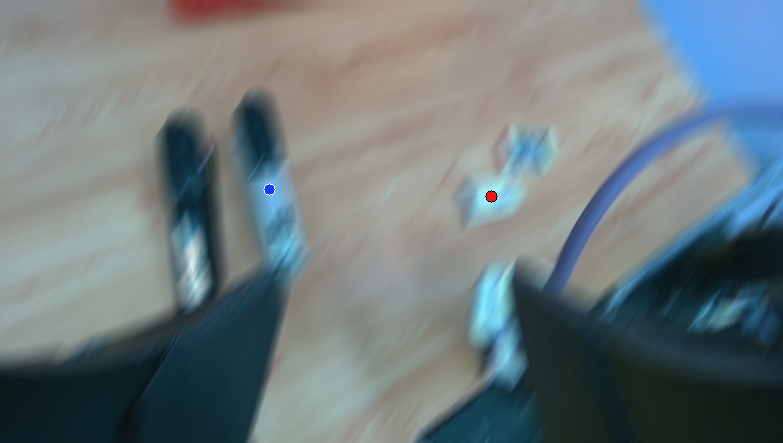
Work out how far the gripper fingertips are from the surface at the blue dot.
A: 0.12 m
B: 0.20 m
B
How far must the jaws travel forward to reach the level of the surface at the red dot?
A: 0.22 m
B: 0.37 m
A
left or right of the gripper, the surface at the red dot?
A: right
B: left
A
